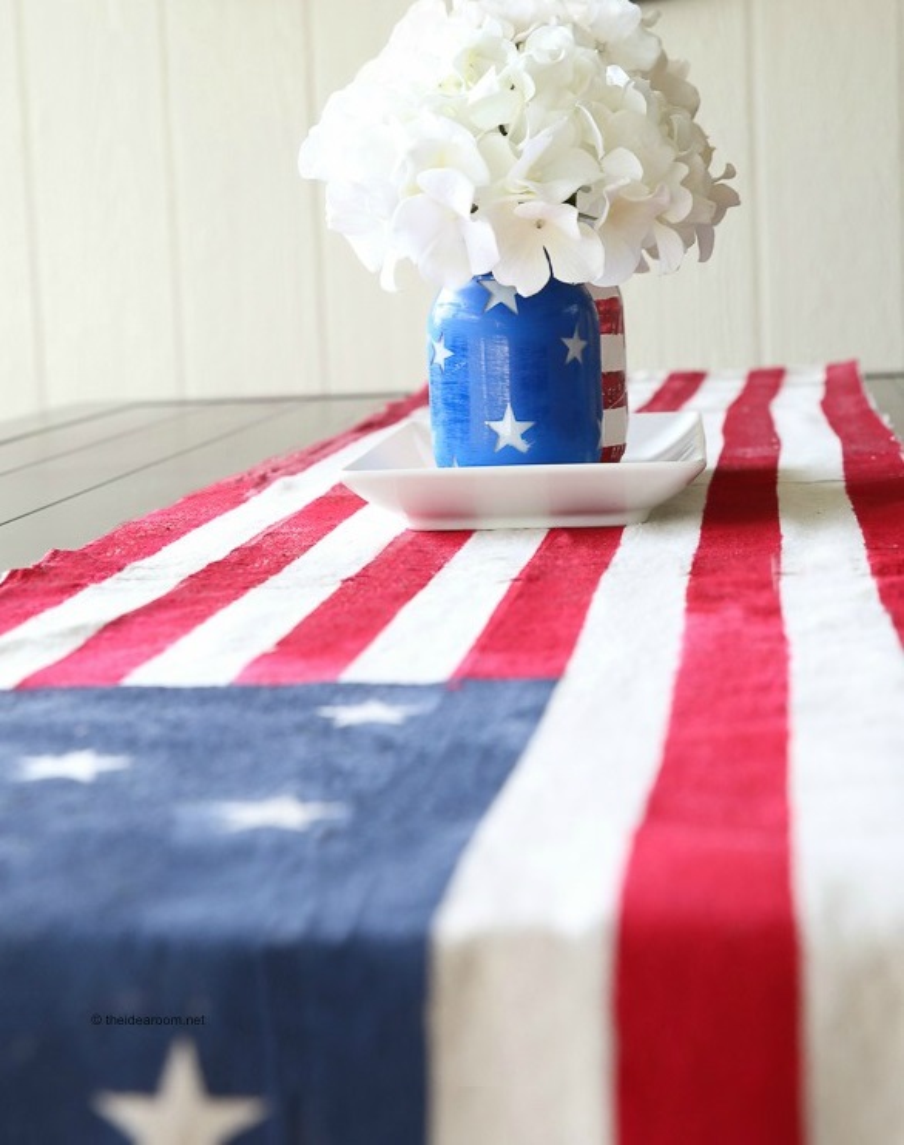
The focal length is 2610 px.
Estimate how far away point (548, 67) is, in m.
1.239
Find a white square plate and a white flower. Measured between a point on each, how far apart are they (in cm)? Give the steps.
White square plate: pixel (531, 483), depth ~ 125.6 cm
White flower: pixel (543, 246), depth ~ 126.2 cm
Gap across the image ~ 11.5 cm
Depth gap = 126.2 - 125.6 = 0.6 cm
Total distance = sqrt(gap across the image**2 + depth gap**2) = sqrt(11.5**2 + 0.6**2) = 11.5 cm
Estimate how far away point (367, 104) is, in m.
1.266
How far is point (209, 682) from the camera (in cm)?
99.0
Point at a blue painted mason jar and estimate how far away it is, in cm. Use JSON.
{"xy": [514, 375], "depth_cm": 130.4}
